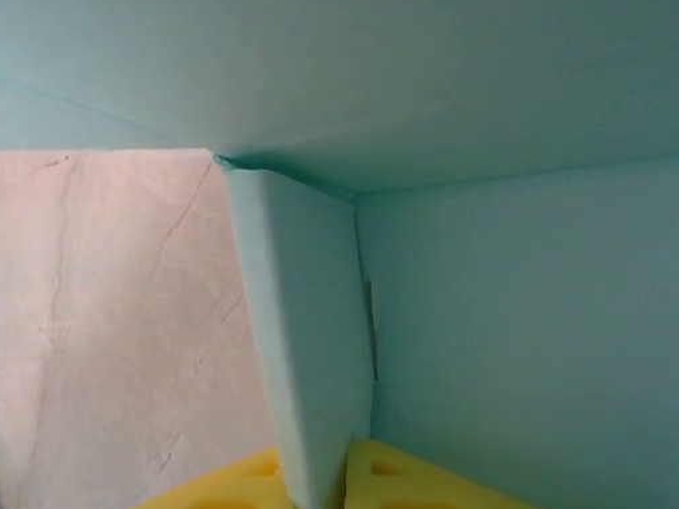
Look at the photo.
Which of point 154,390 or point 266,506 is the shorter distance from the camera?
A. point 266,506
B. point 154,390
A. point 266,506
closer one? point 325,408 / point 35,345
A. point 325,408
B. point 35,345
A. point 325,408
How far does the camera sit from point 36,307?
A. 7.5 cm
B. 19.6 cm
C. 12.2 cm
B. 19.6 cm
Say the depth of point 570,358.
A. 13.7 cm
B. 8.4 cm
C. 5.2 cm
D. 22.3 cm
B. 8.4 cm
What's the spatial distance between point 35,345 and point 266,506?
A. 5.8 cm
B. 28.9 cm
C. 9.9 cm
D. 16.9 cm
D. 16.9 cm
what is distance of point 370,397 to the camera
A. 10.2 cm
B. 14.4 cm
A. 10.2 cm
